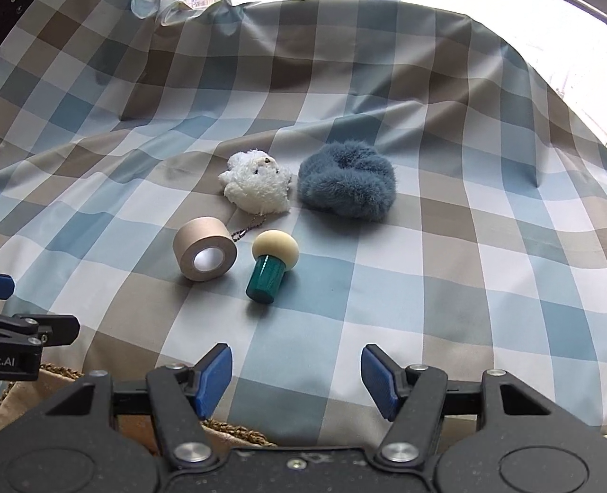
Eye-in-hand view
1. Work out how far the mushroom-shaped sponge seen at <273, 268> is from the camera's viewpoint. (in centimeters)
Close to 26.5 cm.
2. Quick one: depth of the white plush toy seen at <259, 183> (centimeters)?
Somewhere near 32.1 cm.
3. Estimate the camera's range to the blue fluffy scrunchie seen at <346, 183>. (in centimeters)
Close to 31.3 cm.
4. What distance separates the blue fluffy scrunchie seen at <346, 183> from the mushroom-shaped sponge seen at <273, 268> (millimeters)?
They're about 107 mm apart.
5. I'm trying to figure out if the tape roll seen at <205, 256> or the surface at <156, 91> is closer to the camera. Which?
The tape roll seen at <205, 256> is nearer.
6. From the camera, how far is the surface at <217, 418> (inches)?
8.3 in from the camera.
